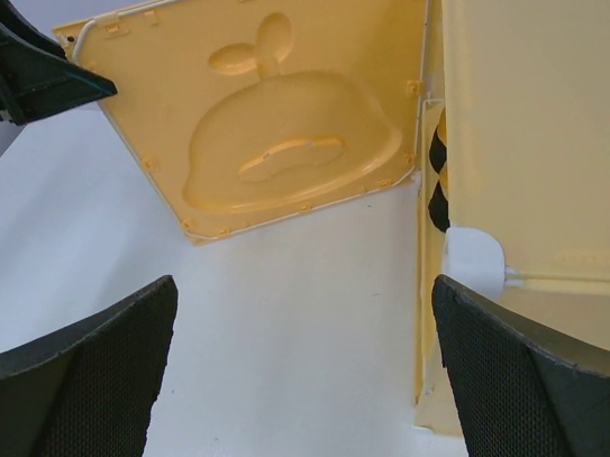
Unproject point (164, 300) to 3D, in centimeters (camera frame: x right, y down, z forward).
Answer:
(-4.3, 2.2, 13.5)

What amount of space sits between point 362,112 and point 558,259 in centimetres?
39.9

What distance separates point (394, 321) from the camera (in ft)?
1.79

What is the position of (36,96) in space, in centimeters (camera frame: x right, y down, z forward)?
(-23.2, -11.5, 37.6)

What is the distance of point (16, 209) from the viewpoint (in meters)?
0.77

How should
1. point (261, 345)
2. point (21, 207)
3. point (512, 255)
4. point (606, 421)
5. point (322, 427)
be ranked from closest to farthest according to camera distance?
point (606, 421)
point (512, 255)
point (322, 427)
point (261, 345)
point (21, 207)

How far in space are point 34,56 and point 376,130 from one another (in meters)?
0.39

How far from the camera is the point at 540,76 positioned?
24.4 cm

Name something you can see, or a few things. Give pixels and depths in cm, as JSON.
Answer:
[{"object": "white corner connector", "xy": [476, 261], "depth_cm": 18.2}]

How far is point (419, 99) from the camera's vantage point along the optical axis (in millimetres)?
538

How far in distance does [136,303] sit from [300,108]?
0.43 m

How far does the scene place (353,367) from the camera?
52.2 cm

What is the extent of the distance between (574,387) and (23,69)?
1.421 feet

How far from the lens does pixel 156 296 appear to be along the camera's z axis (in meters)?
0.13

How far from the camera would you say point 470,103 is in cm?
23.9

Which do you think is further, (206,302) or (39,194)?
(39,194)

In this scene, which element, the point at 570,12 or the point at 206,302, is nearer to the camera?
the point at 570,12

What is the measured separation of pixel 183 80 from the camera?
1.447ft
